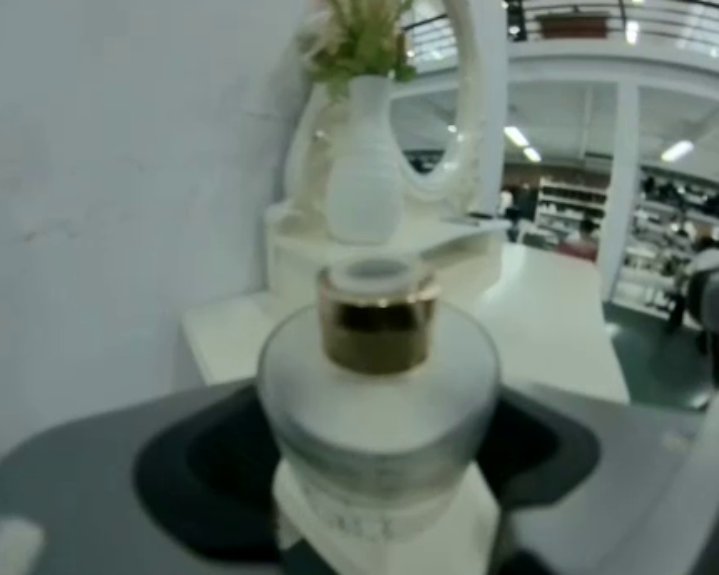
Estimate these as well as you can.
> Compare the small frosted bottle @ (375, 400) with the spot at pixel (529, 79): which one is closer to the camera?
the small frosted bottle @ (375, 400)
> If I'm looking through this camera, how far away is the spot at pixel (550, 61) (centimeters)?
164.8 cm
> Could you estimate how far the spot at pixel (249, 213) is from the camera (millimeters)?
324 mm
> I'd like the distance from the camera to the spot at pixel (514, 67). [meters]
1.961 m
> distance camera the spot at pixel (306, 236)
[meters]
0.315 m
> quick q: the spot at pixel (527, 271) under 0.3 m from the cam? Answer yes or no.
no
